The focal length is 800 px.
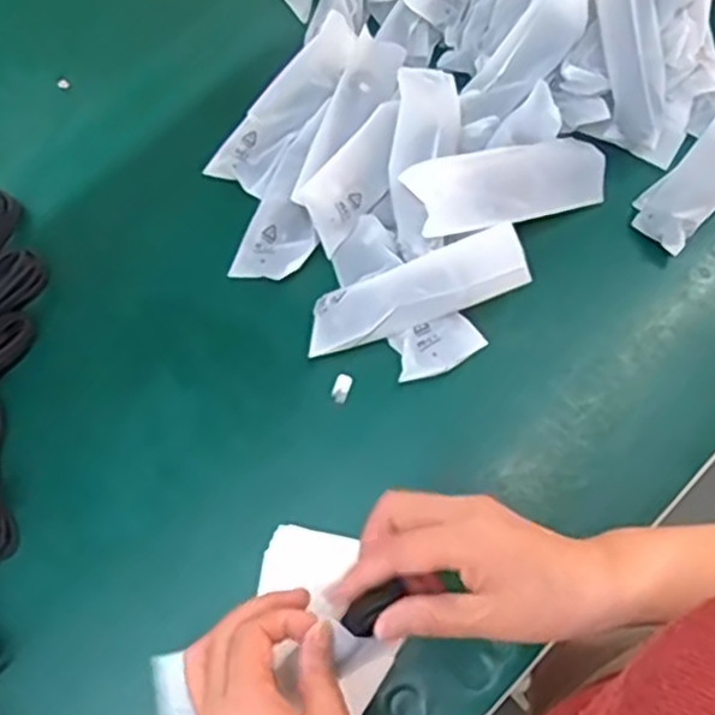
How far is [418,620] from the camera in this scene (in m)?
0.395

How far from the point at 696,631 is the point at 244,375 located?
38.3 centimetres

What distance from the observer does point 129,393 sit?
1.868 feet

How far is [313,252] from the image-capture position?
0.586 metres

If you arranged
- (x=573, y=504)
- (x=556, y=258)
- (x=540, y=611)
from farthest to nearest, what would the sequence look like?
(x=556, y=258) → (x=573, y=504) → (x=540, y=611)

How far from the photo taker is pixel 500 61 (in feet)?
1.949

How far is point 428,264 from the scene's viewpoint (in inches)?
21.01

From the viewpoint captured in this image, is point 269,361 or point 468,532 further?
point 269,361

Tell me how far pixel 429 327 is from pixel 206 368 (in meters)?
0.161

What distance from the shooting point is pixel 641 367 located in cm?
57.0

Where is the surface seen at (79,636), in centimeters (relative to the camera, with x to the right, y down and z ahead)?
(-17.7, 17.8, 51.2)

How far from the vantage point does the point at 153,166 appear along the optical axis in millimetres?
632

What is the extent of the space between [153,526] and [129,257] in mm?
201

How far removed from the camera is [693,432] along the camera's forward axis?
0.551 m

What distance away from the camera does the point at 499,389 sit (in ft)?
1.847

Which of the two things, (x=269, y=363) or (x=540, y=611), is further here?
(x=269, y=363)

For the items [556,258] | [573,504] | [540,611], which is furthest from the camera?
[556,258]

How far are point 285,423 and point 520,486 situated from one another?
6.61 inches

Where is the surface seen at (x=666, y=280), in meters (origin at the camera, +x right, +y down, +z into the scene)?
(0.230, -0.057, 0.594)

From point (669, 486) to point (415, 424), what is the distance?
0.177 meters

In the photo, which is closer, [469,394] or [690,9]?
[469,394]

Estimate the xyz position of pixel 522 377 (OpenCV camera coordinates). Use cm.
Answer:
(11.7, 1.5, 56.6)

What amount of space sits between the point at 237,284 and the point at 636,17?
0.344 m
